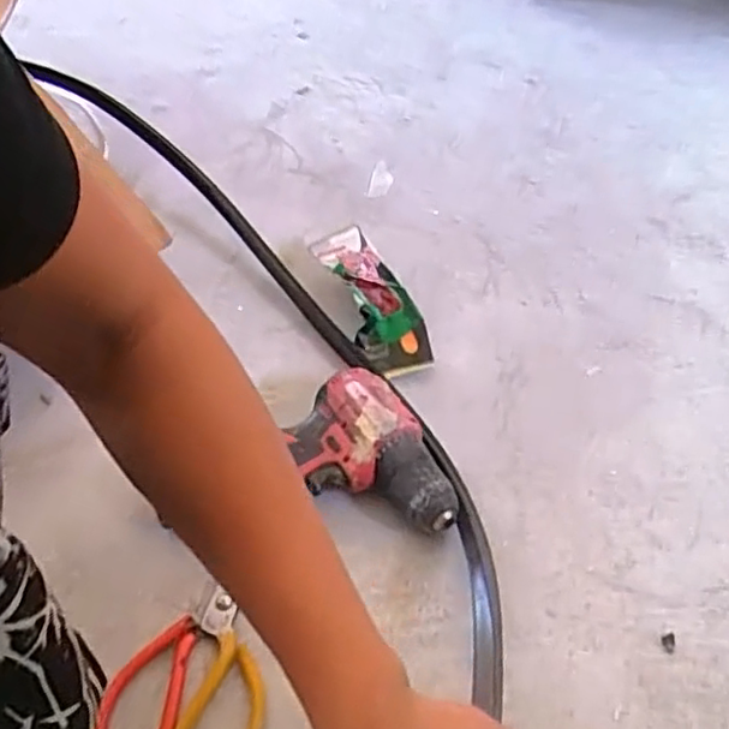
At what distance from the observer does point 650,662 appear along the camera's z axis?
1.621 ft

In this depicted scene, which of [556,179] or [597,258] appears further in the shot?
[556,179]

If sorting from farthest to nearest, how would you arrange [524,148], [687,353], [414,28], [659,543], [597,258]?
[414,28]
[524,148]
[597,258]
[687,353]
[659,543]

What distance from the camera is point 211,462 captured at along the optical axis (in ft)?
1.109

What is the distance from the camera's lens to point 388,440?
1.836 ft

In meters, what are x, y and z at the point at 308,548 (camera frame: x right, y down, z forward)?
(-0.026, 0.083, 0.348)

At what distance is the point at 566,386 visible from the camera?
0.660 meters

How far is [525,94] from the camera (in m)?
1.070

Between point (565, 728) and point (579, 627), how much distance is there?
0.208ft

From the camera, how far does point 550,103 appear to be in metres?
1.047

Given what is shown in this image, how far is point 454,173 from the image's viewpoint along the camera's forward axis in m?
0.903

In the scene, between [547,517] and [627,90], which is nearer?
[547,517]

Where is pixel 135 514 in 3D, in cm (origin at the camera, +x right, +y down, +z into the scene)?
(-17.3, 11.2, 57.7)

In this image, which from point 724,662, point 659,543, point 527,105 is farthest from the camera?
point 527,105

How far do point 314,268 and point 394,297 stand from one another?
0.118 m

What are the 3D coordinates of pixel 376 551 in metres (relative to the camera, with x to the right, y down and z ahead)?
(0.009, 0.134, 0.554)

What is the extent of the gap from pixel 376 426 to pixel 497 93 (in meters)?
0.702

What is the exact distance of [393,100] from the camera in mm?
1055

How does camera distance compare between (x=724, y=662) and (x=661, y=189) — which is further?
(x=661, y=189)

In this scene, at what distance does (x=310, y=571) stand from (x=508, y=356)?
0.394 meters

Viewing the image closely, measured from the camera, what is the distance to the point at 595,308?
0.728 meters

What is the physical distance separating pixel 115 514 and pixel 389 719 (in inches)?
12.25

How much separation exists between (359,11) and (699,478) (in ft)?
3.525
